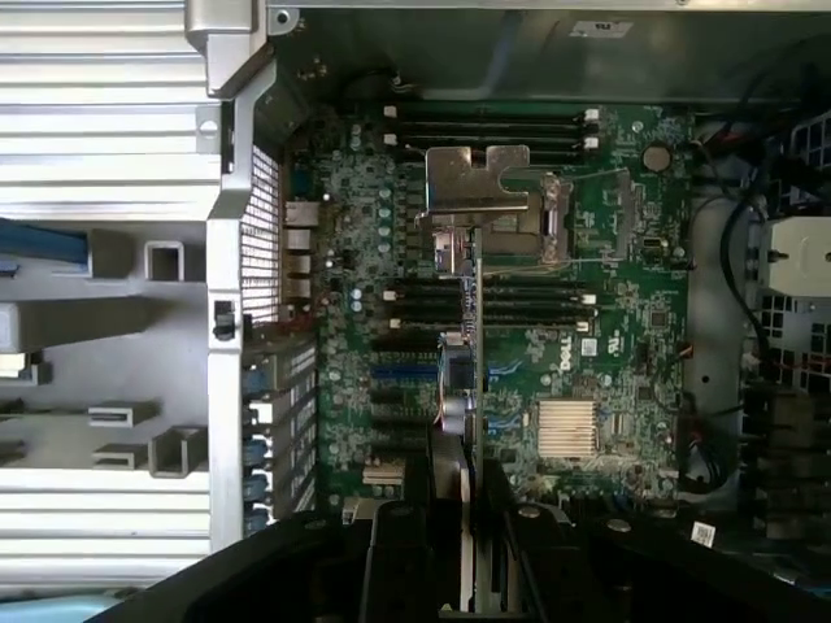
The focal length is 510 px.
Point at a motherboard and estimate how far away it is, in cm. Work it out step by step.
Position in the image: (584, 278)
Opposite edges: (304, 308), (685, 297)
Apparent size = √((685 - 304)² + (308 - 297)²) = 381 px
True size ≈ 29.1 cm
Depth = focal length · true size / apparent size = 510 · 29.1 / 381 = 39.0 cm
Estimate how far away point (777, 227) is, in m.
0.30
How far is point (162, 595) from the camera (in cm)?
7.7
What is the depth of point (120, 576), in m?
0.44
